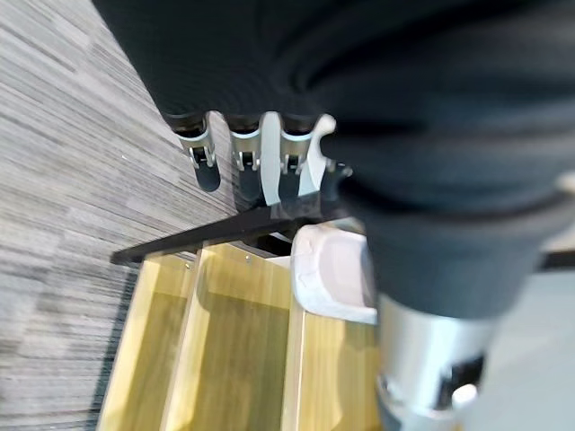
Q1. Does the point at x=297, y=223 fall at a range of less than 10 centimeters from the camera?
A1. no

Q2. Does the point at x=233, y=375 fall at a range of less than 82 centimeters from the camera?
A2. yes

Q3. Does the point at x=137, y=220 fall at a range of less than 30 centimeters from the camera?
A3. no

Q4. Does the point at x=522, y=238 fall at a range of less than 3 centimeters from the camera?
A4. no

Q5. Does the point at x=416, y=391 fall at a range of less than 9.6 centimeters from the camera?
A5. no

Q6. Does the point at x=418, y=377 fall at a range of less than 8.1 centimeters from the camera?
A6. no

